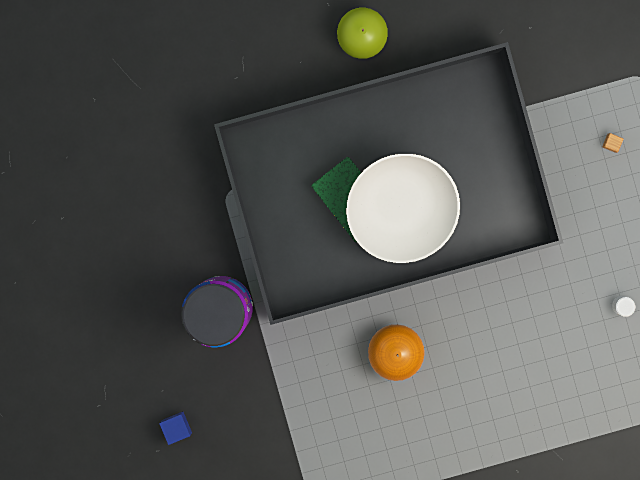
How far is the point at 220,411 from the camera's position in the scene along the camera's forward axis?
203.2cm

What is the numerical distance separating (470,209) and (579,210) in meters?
0.141

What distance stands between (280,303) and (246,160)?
190mm

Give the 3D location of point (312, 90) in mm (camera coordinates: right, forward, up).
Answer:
(-10, 2022, 194)

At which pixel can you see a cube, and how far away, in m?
(175, 428), 2.002 m

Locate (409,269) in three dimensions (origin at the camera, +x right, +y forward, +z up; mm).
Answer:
(116, 2023, -38)

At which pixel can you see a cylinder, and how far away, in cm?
(623, 306), 199.7 cm

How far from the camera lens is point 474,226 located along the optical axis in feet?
6.631

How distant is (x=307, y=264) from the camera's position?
6.636ft

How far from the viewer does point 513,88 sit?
6.481ft

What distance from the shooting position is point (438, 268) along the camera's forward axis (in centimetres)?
202.2

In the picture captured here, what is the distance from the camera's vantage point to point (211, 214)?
6.647 feet

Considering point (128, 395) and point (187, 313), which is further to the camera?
point (128, 395)

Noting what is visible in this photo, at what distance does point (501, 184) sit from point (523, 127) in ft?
0.273

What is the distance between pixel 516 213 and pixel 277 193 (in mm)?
310

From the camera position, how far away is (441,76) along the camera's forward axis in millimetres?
2017

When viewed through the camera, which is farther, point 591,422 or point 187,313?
point 591,422

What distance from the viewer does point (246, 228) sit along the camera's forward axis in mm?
1950
